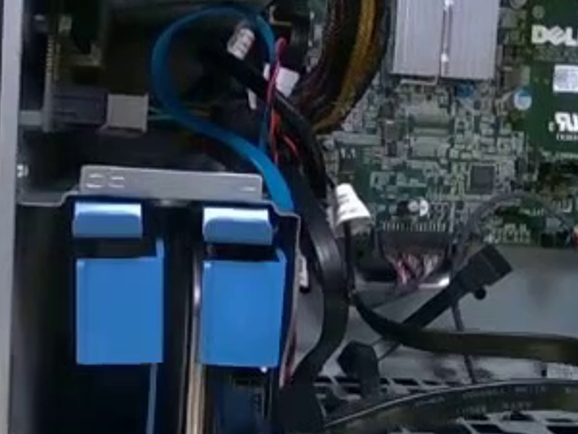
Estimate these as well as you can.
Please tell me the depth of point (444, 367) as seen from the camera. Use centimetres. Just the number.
34.5

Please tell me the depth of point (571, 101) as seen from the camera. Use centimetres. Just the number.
34.2

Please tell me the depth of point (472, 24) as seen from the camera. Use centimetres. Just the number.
32.0

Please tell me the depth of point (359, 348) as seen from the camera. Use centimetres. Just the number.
30.3

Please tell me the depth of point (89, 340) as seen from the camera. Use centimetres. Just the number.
18.0

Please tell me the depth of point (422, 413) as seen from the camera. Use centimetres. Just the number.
19.1

